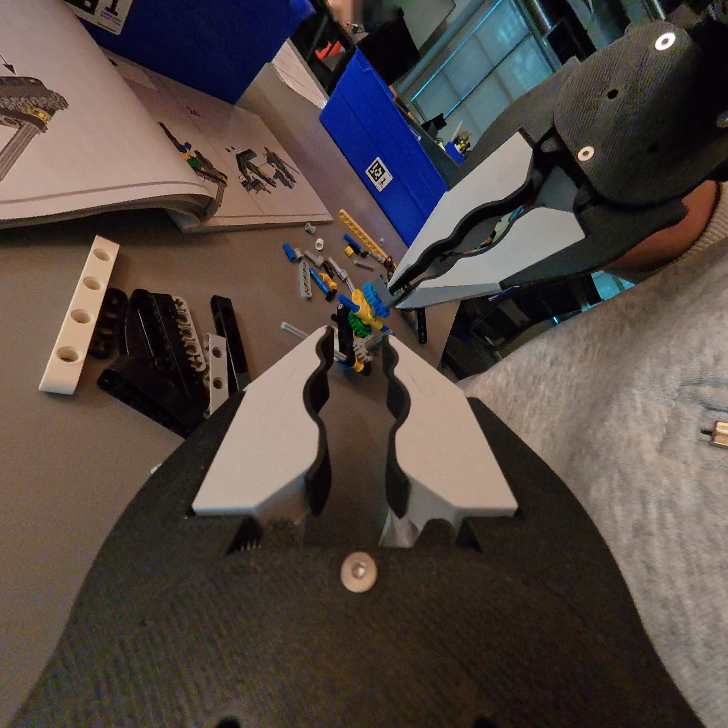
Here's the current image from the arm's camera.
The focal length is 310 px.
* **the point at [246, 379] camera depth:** 15cm.
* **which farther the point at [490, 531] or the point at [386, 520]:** The point at [386, 520].
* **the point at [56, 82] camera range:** 12cm.
